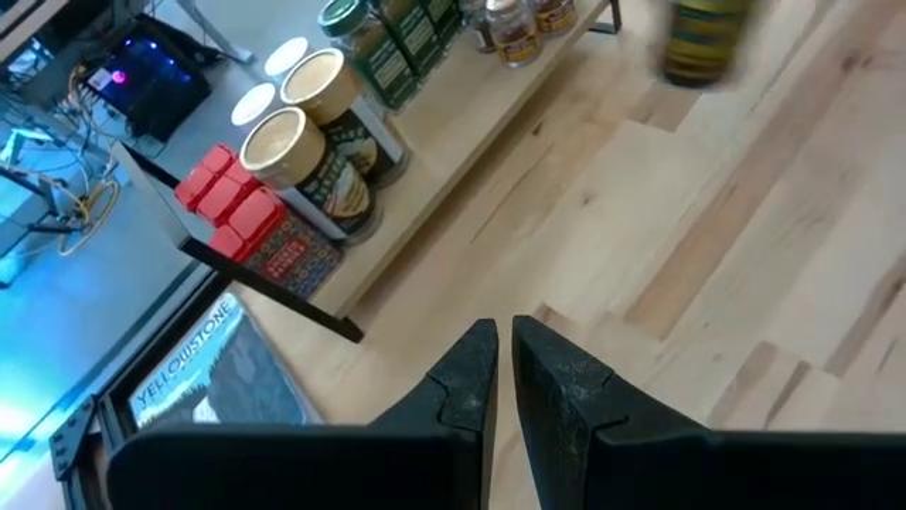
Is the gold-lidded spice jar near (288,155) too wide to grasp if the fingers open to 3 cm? yes
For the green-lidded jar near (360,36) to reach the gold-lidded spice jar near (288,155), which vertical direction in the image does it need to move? down
